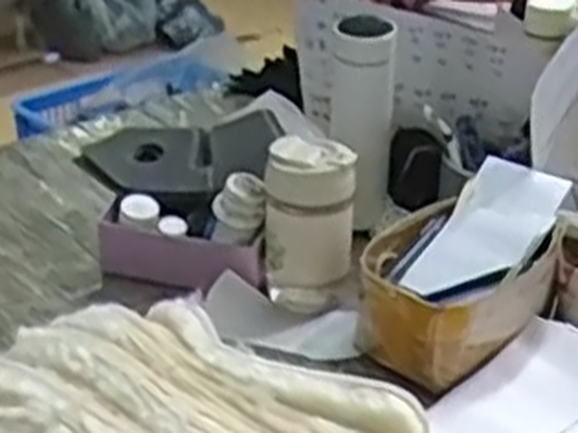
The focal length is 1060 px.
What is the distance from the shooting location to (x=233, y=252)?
0.991 m

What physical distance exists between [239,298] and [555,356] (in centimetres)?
29.4

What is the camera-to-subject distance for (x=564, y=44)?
1055mm

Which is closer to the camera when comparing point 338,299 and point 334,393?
point 334,393

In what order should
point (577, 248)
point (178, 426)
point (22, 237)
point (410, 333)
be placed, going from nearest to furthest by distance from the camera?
point (178, 426) < point (410, 333) < point (577, 248) < point (22, 237)

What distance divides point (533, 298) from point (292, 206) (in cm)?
23.1

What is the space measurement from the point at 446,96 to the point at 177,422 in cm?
63.3

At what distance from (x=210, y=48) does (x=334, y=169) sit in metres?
1.028

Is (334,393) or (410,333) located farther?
(410,333)

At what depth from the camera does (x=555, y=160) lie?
102.9 centimetres

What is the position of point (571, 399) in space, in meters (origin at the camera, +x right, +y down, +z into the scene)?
(0.238, 0.154, 0.879)

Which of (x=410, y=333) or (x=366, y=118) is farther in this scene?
(x=366, y=118)

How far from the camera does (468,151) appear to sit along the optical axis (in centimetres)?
109.0

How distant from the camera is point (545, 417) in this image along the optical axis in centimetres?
86.1

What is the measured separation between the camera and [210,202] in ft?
3.352

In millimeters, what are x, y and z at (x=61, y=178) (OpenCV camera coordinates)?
(-256, -42, 1208)

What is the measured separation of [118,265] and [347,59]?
302 mm

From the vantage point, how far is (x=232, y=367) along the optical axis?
639 millimetres

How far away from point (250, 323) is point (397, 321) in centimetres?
16.5

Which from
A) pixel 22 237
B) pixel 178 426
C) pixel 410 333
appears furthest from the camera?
pixel 22 237

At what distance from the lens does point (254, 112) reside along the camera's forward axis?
1.105 metres

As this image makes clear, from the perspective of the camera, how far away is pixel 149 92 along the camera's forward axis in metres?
1.926

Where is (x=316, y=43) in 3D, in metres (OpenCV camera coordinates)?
(0.030, -0.191, 1.169)
